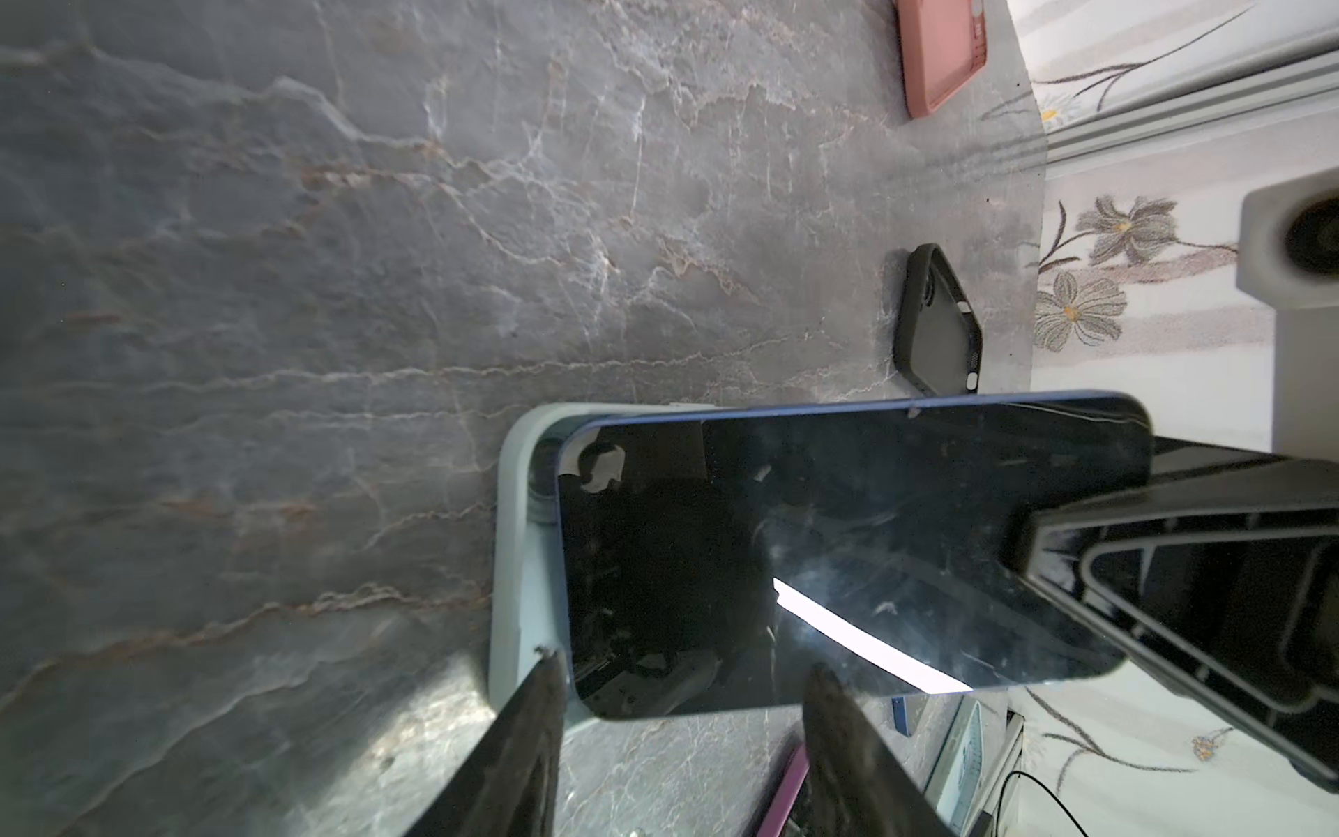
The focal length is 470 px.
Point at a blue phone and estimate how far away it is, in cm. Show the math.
Pixel: (783, 538)
Opposite edges: (850, 403), (871, 694)
Apparent size = √((871 − 850)² + (694 − 403)²) = 292 px
Physical size ≈ 7.0 cm
Depth = focal length × physical size ÷ apparent size = 470 × 7.0 ÷ 292 = 11.3 cm
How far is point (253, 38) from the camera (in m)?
0.075
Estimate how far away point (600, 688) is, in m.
0.107
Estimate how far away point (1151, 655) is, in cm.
11.5
